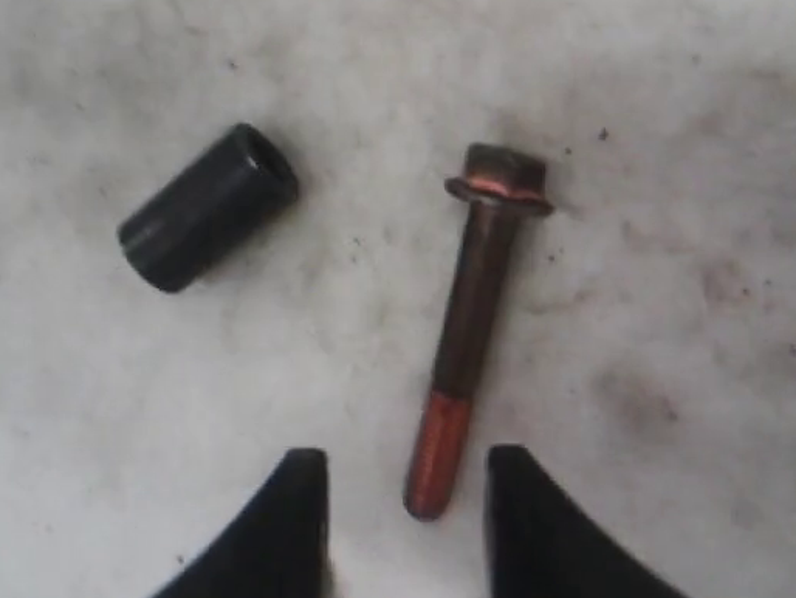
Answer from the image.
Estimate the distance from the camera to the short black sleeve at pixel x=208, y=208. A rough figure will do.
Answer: 15 cm
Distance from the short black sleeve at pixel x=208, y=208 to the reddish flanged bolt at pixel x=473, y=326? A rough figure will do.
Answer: 6 cm
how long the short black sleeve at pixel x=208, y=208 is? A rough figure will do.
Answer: 4 cm
